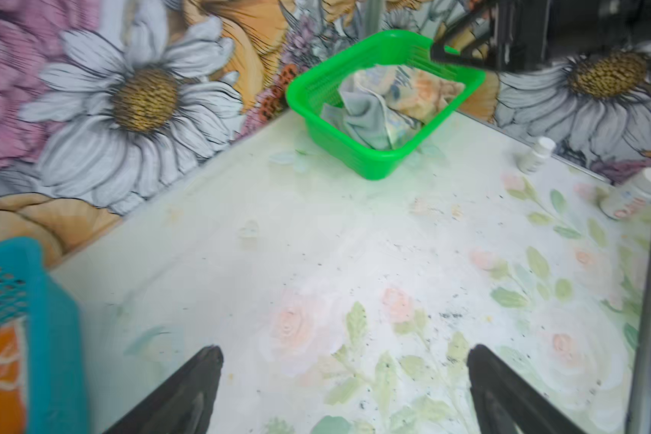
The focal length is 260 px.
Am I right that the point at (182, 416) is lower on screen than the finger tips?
Yes.

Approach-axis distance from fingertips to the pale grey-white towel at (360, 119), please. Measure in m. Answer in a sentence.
Along the gripper's pointing direction, the pale grey-white towel at (360, 119) lies ahead of the fingertips by 0.404 meters.

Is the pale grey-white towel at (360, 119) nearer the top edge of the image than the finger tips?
Yes.

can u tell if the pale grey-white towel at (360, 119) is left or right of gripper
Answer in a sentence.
To grasp the pale grey-white towel at (360, 119), the jaws have to slide right.

